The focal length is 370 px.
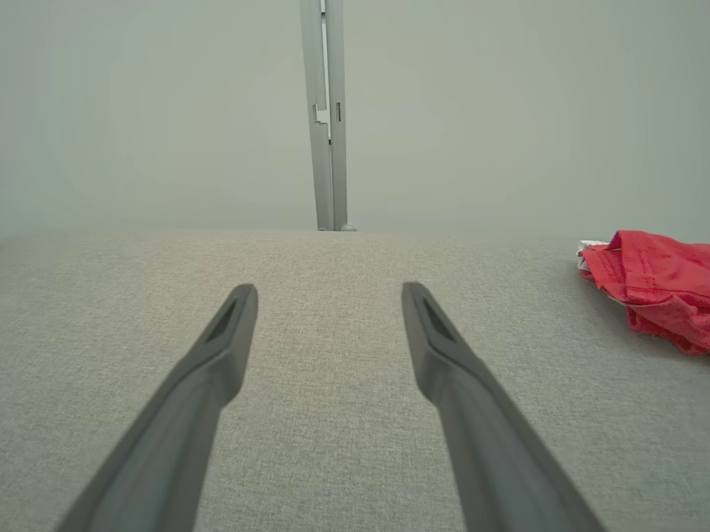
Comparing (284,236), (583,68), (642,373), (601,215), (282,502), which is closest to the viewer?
(282,502)

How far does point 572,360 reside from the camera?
28.2 centimetres

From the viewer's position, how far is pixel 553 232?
80.2 centimetres

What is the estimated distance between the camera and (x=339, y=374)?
265 millimetres

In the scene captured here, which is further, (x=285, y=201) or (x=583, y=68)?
(x=285, y=201)

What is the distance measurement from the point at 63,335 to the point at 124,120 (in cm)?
64.5

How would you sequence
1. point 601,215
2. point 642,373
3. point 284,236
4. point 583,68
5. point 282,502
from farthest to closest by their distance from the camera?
point 601,215, point 583,68, point 284,236, point 642,373, point 282,502

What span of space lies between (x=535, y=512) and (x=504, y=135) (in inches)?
30.22

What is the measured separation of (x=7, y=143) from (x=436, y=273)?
3.529ft

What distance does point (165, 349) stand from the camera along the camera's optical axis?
28.5 cm

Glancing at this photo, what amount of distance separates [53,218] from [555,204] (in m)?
1.217

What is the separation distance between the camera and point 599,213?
0.773m

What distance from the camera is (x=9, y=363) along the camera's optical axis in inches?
10.67

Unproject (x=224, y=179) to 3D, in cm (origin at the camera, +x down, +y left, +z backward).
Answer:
(-19.6, 29.7, -80.3)

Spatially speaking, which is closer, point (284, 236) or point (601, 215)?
point (284, 236)

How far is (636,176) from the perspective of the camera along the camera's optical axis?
731 mm

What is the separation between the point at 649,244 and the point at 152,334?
0.430m

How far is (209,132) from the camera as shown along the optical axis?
75.3 cm

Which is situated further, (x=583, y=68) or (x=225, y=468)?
(x=583, y=68)

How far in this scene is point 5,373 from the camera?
26.2 cm

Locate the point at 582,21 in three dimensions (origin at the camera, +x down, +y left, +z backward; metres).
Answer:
(-0.406, -0.376, -0.621)

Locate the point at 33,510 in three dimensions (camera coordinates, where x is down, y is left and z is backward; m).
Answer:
(0.142, 0.185, -0.184)

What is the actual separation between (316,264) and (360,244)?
0.075 meters
